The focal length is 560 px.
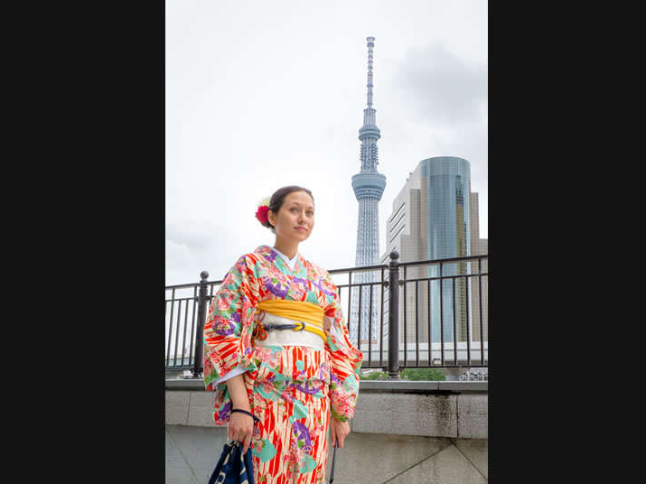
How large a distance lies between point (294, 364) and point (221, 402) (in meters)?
0.30

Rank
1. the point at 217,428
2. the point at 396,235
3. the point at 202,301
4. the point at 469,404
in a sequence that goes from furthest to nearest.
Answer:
the point at 396,235, the point at 202,301, the point at 217,428, the point at 469,404

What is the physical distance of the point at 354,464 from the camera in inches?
155

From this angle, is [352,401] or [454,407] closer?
[352,401]

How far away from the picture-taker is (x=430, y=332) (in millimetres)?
5241

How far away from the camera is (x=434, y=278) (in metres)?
5.57

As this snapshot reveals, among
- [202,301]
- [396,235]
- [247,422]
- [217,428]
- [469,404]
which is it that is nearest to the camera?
[247,422]

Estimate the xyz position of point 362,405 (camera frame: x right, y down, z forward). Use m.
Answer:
(0.28, 1.16, 3.98)

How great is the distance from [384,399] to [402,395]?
13 cm

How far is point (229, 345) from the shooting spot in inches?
78.8

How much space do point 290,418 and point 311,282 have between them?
0.53 m

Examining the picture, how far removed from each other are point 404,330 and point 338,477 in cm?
189

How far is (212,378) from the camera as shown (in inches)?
80.4

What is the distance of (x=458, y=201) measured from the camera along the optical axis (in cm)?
7384

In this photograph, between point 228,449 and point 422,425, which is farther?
point 422,425

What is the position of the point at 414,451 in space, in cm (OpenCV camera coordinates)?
(61, 141, 378)

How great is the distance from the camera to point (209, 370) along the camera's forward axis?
2061 millimetres

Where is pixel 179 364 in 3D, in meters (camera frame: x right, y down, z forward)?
(-1.87, 1.59, 7.34)

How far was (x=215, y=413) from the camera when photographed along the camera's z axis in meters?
2.04

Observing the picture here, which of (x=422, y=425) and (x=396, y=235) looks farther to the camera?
(x=396, y=235)

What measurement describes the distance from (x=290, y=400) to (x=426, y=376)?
27.0 meters

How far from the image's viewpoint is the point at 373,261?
5194cm

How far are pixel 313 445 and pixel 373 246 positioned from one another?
178 feet
